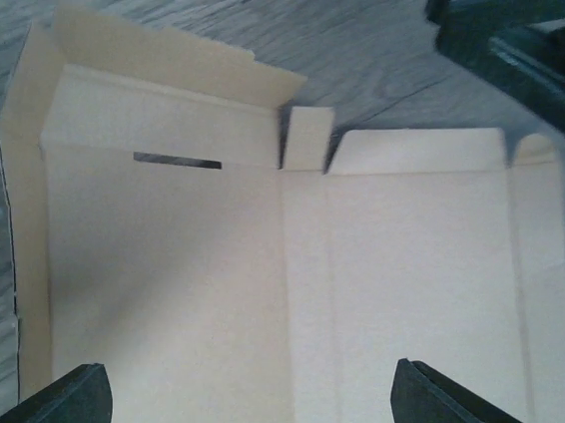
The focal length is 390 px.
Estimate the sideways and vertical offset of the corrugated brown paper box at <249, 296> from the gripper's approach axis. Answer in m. left: 0.001; down: 0.056
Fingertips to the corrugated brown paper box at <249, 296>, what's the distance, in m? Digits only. 0.138
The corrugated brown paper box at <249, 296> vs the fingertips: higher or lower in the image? higher
